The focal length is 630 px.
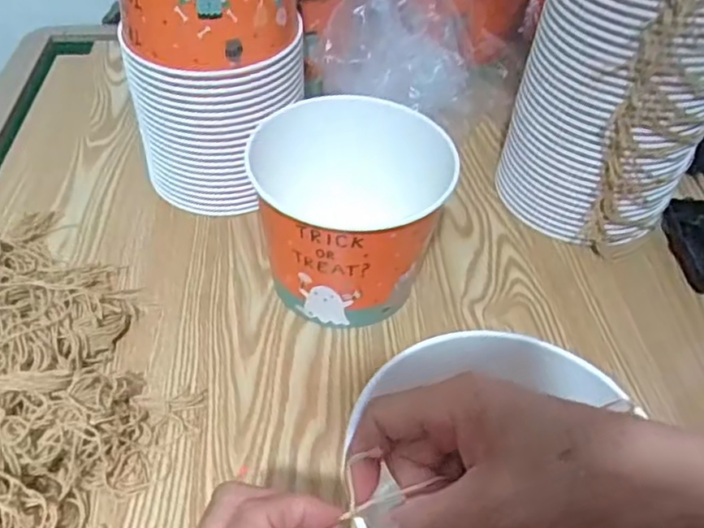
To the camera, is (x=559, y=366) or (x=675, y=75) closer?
(x=559, y=366)

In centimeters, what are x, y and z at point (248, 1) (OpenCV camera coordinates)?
(-8.2, -20.8, 49.4)

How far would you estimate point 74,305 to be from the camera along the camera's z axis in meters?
0.491

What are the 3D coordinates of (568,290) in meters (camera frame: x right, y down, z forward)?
(0.198, 0.024, 0.589)

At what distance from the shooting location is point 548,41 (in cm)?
56.0

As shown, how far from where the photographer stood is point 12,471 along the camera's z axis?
15.52 inches

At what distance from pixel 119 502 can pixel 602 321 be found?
421 mm

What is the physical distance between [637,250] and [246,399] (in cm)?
41.0

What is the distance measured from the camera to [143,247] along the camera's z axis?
59.3 cm

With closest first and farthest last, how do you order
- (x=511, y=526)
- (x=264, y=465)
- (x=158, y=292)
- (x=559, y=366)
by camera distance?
(x=511, y=526), (x=559, y=366), (x=264, y=465), (x=158, y=292)

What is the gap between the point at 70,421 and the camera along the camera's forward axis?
41.1 centimetres

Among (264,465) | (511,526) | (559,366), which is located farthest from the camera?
(264,465)

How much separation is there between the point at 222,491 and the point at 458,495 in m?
0.106

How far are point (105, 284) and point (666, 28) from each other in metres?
0.490

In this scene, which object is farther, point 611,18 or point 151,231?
point 151,231

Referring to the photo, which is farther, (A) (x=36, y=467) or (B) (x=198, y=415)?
(B) (x=198, y=415)

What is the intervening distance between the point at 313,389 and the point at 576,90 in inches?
13.28

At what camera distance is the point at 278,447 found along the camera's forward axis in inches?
18.18

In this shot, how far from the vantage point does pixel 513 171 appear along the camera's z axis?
2.143 feet

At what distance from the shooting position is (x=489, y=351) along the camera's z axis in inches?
14.38

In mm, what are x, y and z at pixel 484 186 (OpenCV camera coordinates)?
(141, -83, 680)

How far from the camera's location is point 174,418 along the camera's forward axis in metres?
0.468

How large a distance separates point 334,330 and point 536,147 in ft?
0.873
